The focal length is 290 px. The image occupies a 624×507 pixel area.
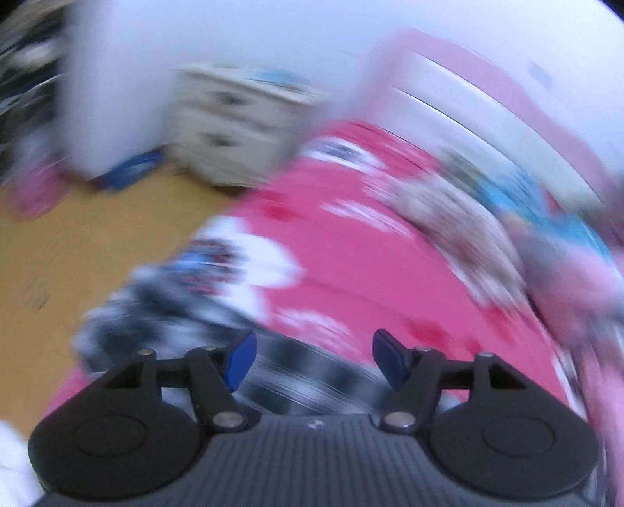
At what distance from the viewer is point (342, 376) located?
263 mm

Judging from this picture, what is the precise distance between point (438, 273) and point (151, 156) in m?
1.299

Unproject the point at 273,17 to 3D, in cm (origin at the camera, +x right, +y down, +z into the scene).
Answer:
(-19.8, -118.8, 101.1)

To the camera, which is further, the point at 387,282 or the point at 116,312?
the point at 387,282

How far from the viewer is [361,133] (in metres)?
0.972

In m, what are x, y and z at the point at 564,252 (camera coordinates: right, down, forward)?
(0.613, -0.035, 0.520)

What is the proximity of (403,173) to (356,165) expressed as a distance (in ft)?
0.610

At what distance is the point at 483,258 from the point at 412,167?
48.2 cm

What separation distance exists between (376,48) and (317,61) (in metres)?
0.281

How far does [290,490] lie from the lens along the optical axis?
0.126 feet

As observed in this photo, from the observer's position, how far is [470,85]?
91.2 cm

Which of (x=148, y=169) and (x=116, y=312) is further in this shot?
(x=148, y=169)

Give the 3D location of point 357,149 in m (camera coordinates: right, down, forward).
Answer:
(0.131, -0.358, 0.840)

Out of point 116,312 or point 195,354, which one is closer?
point 195,354

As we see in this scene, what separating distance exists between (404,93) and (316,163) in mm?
707

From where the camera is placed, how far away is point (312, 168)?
0.642 m

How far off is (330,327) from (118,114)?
123.1cm

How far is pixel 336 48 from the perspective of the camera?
1.061 meters

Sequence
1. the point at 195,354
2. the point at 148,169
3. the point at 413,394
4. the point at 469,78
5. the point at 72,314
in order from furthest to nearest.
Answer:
the point at 148,169
the point at 469,78
the point at 72,314
the point at 195,354
the point at 413,394

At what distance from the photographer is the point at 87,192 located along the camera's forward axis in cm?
96.1

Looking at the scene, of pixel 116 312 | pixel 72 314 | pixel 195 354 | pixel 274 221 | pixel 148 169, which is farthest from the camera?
pixel 148 169

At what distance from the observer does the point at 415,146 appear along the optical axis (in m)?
1.111

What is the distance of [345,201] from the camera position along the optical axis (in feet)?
1.911
